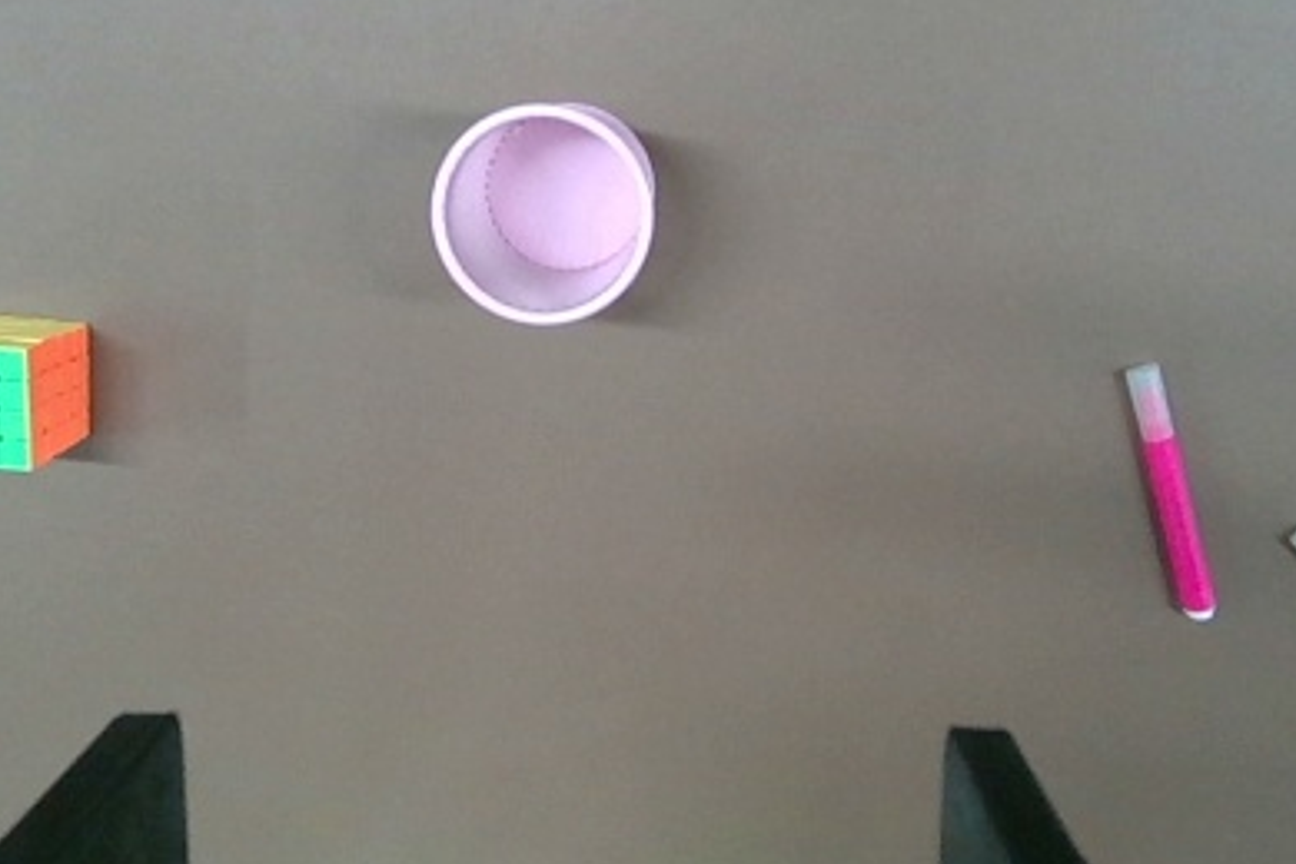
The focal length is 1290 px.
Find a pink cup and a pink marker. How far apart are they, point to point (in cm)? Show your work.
Pink cup: at (543, 214), depth ≈ 61.0 cm
Pink marker: at (1148, 390), depth ≈ 61.3 cm
Difference in the image plane ≈ 30.0 cm
Depth difference = 61.3 - 61.0 = 0.3 cm
Total distance = √(difference in the image plane² + depth difference²) = √(30.0² + 0.3²) = 30.0 cm
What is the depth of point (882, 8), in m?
0.591
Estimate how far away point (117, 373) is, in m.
0.649
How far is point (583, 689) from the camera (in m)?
0.669
